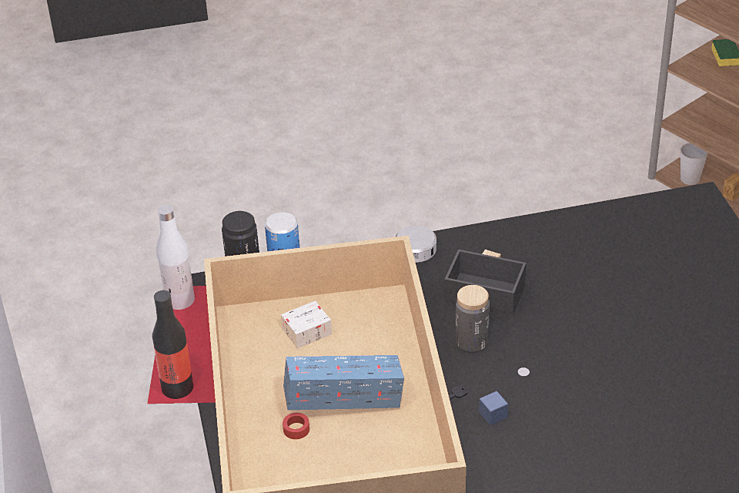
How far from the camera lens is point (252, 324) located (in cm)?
284.9

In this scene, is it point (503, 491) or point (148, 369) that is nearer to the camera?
point (503, 491)

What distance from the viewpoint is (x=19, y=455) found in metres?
2.74

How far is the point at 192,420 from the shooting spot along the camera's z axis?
3.51 metres

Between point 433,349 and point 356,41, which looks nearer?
point 433,349

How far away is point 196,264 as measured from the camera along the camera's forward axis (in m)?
3.95

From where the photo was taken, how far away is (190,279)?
113.05 inches

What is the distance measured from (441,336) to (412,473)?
18.36 inches

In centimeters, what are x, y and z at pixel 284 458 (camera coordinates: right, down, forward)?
(-15.0, 37.5, 258.4)

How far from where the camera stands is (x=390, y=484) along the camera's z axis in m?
2.41

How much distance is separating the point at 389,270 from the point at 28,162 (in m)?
1.80

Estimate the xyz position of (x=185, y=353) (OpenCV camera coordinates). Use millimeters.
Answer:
(-334, 194, 2657)

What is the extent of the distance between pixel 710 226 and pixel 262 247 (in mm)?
1389

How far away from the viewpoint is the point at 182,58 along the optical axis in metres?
4.73

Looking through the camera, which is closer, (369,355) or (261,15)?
(369,355)

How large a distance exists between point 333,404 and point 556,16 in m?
2.55

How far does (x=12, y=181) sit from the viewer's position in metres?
4.26
